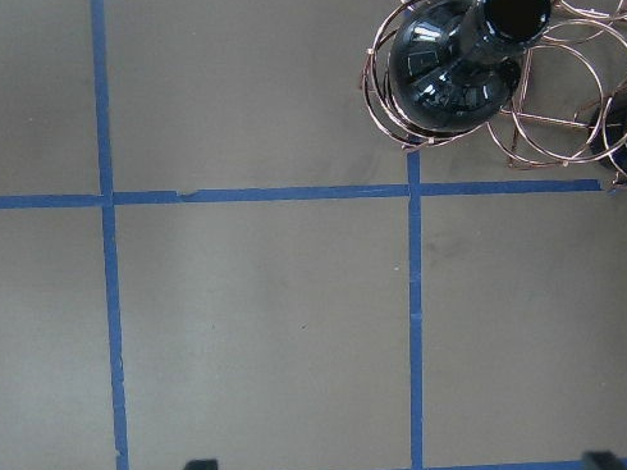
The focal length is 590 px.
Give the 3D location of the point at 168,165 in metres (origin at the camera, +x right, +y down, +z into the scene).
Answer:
(-0.114, -0.054, 0.478)

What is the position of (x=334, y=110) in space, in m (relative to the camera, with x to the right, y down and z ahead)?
(0.017, -0.098, 0.471)

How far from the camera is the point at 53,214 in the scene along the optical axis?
0.483m

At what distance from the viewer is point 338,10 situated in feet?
1.526

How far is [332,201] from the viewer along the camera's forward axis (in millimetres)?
476

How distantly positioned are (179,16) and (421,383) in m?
0.351

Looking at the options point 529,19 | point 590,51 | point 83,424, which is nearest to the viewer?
point 529,19

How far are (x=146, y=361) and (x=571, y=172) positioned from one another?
37.8cm

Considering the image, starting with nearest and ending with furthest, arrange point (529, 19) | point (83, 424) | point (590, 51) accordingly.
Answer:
point (529, 19) < point (590, 51) < point (83, 424)

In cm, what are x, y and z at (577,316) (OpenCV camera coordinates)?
(22.0, 6.8, 47.7)

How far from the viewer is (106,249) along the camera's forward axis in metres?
0.484

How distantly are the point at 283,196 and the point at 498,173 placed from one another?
6.88 inches

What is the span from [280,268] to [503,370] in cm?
20.4

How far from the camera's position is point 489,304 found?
479 millimetres

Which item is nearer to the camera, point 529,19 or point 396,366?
point 529,19

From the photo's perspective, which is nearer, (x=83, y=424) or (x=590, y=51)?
(x=590, y=51)

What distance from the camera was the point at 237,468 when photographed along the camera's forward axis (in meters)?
0.495

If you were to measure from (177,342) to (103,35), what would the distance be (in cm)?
24.7

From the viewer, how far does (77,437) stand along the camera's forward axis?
496mm

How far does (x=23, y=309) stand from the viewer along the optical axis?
489 millimetres

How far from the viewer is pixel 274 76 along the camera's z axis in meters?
0.470

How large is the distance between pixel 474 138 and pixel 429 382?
20.3 centimetres
